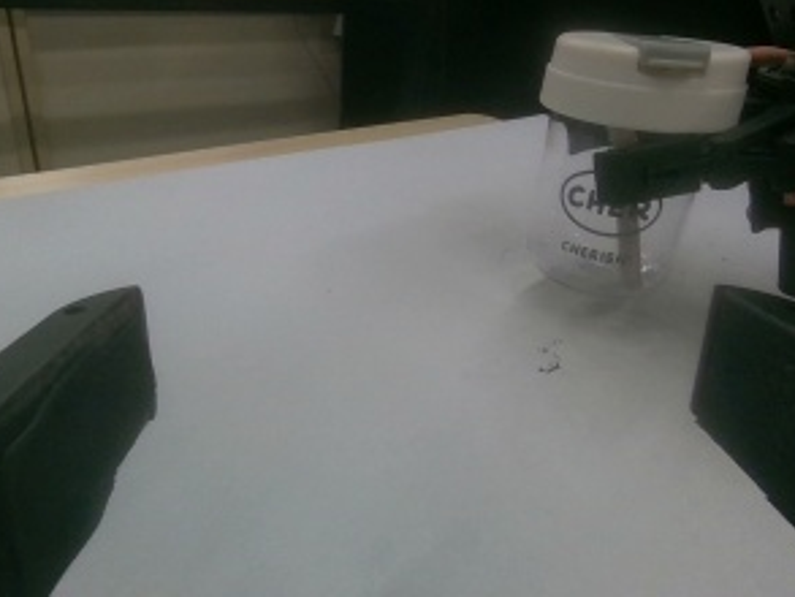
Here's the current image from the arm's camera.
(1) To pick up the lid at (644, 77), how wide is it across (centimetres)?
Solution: 3.6 cm.
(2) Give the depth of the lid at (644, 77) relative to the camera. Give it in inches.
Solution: 9.0 in.
